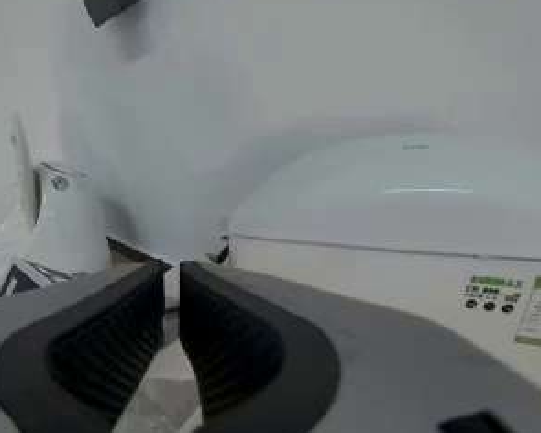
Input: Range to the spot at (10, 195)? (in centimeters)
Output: 115.7 centimeters.
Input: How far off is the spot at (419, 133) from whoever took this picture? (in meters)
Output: 0.473 meters.
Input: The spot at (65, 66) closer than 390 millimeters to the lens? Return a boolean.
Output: False
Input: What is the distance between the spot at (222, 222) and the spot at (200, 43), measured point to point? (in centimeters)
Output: 50.0 centimeters.
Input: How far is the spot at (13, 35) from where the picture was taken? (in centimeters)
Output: 83.2 centimeters.
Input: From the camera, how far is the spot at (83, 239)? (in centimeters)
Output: 80.6 centimeters.
